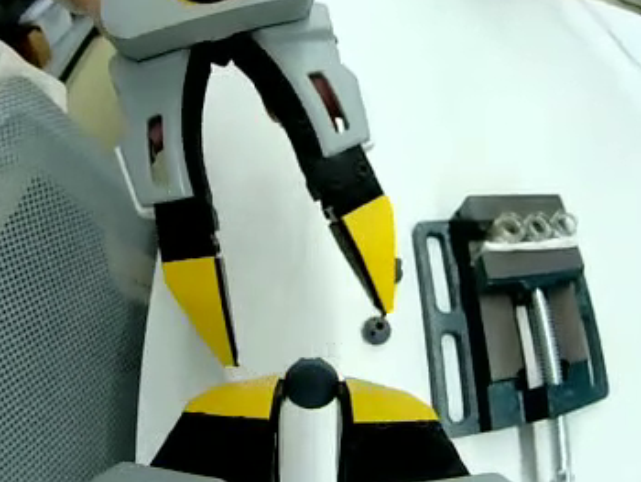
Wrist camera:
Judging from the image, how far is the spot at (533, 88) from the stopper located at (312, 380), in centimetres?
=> 40.4
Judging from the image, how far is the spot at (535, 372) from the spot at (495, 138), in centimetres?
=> 21.5
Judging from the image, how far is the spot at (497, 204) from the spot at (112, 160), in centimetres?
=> 27.1
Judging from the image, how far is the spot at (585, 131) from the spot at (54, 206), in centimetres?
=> 49.0
